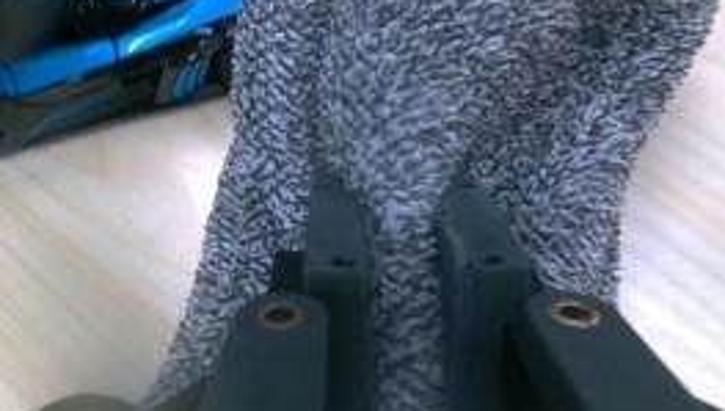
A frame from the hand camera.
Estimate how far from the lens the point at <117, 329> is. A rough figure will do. 136 millimetres.
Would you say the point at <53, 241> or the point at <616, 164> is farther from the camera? The point at <53, 241>.
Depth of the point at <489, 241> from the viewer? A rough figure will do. 76 millimetres.
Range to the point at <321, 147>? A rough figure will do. 89 millimetres.
